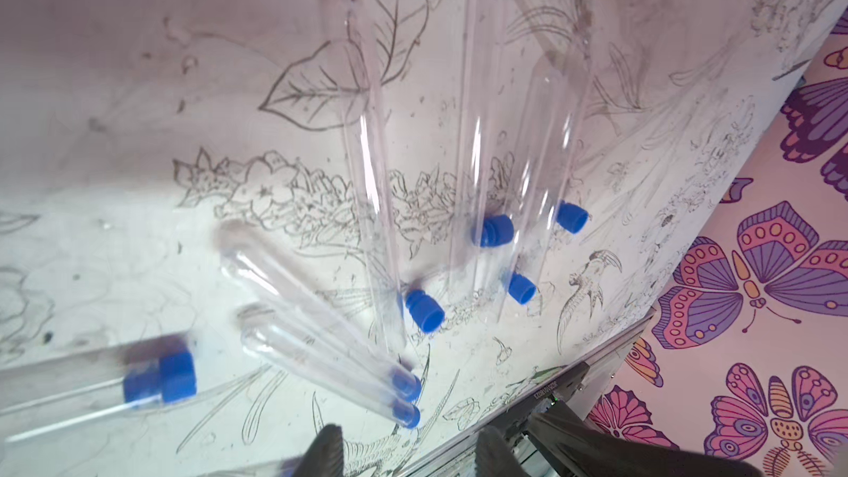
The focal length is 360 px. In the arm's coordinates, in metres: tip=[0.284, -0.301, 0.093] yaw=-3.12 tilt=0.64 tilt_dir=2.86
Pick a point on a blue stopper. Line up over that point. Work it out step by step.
Blue stopper: at (424, 309)
Where the gripper would land: (300, 273)
Offset right in the picture ≈ 0.053 m
Offset up in the picture ≈ -0.040 m
Picture right, in the arm's axes = (cos(yaw), sin(yaw)) = (cos(-3.12), sin(-3.12)) = (-1.000, -0.022)
Picture up, in the arm's axes = (-sin(yaw), cos(yaw)) = (0.022, -1.000)
Move = offset right × picture right + offset up × picture up = 0.053 × (-1.000, -0.022) + (-0.040) × (0.022, -1.000) = (-0.054, 0.039) m
Goal = tip + move = (0.284, -0.301) + (-0.054, 0.039) = (0.230, -0.262) m
Length of the move = √((-0.054)² + 0.039²) = 0.067 m
Lined up before moving (within 0.02 m)? 0.067 ≥ 0.02, so no
